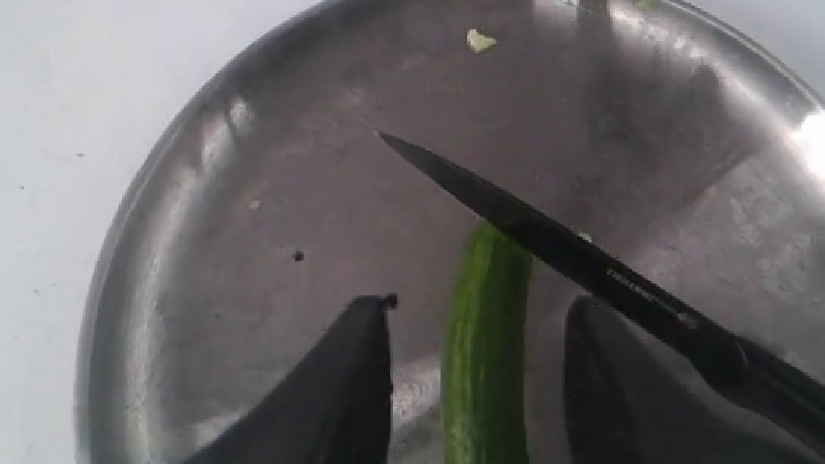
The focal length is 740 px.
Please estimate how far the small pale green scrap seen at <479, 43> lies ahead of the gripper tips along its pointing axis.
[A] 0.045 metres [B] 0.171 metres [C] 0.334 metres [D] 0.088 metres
B
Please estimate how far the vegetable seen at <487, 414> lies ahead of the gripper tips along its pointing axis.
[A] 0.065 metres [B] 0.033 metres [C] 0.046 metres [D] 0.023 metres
A
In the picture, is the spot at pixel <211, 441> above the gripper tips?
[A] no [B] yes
A
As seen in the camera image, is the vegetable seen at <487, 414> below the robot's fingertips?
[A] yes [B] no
A
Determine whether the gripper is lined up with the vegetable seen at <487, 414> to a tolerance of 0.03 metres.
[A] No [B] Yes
A
